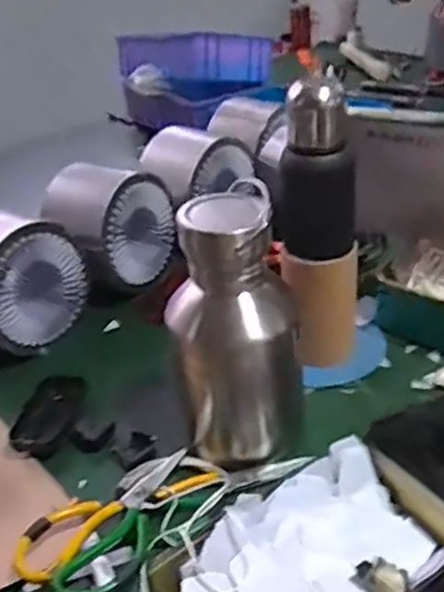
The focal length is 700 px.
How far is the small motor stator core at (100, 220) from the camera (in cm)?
92.2
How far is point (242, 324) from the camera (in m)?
0.584
